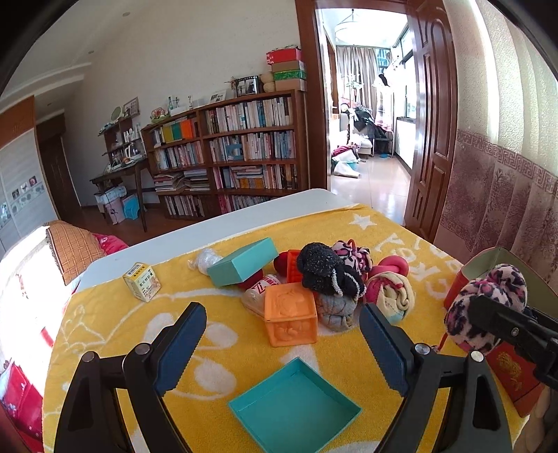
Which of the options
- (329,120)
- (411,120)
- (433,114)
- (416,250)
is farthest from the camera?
(411,120)

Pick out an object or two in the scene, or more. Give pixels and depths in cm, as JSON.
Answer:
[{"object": "orange embossed soft cube", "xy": [291, 314], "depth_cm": 21.6}, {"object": "open teal cardboard box tray", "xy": [295, 401], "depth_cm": 17.4}]

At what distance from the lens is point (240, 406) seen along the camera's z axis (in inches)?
6.45

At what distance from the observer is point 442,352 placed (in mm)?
179

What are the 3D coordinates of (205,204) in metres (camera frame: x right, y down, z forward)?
(-0.749, -0.401, 1.974)

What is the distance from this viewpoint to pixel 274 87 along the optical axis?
1222mm

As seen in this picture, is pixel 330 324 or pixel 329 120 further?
pixel 329 120

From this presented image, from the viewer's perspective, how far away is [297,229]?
456 mm

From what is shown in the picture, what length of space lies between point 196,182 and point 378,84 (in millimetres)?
3229

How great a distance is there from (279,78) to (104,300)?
1552 millimetres

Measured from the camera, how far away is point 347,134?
3564 mm

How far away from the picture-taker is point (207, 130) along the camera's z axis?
154.1 cm

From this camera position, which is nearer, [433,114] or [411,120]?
[433,114]

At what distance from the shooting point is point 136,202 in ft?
7.855

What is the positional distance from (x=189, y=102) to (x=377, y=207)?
85.12 inches

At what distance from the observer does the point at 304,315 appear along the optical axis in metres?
0.211

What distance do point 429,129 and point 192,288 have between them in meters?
1.539

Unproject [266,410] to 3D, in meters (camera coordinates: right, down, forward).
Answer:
(-0.016, 0.164, 0.166)
